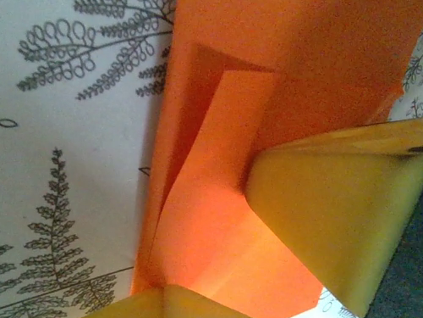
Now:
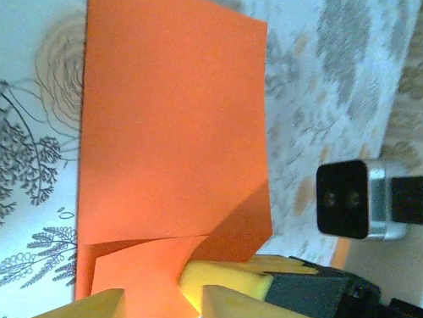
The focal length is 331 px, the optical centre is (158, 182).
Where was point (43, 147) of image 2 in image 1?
out of view
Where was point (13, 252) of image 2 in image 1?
[46, 13]
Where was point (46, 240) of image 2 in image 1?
[112, 1]
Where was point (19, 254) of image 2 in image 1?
[62, 23]
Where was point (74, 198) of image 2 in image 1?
out of view
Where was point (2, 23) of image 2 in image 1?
out of view
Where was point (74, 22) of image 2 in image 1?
out of view
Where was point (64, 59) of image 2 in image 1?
out of view
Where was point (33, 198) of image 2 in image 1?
out of view
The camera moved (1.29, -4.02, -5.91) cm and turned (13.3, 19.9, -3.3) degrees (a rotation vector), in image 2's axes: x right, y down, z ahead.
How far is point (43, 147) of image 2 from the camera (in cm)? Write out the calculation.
Same point in image 1: out of view, so can't triangulate
Depth by eye ≈ 10.8 cm
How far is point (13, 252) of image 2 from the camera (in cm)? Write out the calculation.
Same point in image 1: (46, 13)
Lens distortion: small
Corrected for the turn = (46, 13) rotated by (-13.3, -19.9, 3.3) degrees = (-76, 70)
Disparity in y = 70 - 252 = -182 px
Pixels from centre = 70 - 182 = -112 px
Depth = (focal length · move down - pixels from centre · move ahead) / disparity = (331 · (-4.02) - (-112) · (-5.91)) / (-182) = (-1330.62 - 661.92) / (-182) = -1992.54 / (-182) = 10.9 cm
